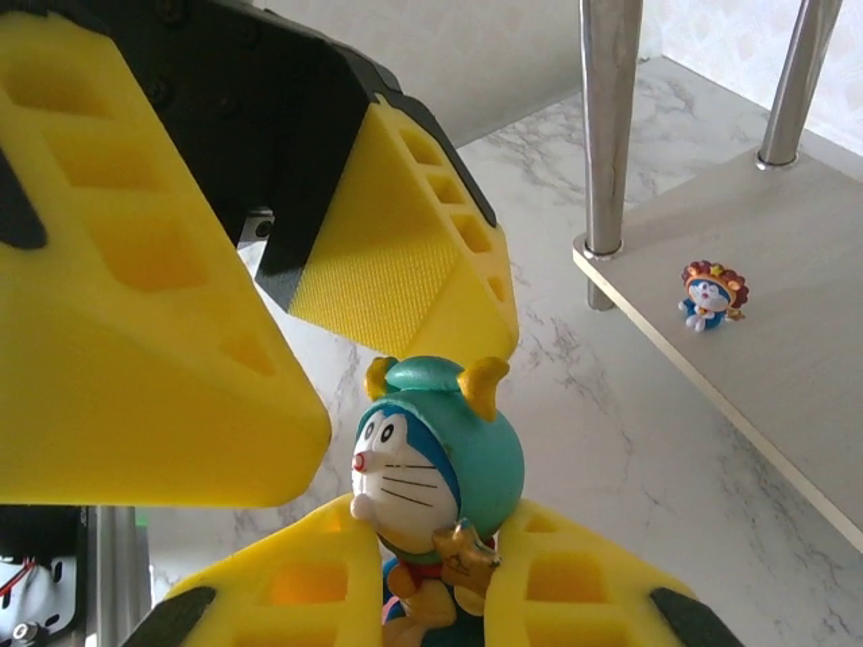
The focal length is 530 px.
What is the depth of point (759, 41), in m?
0.528
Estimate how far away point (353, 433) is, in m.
0.427
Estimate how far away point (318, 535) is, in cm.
7.7
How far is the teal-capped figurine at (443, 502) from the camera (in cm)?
8.1
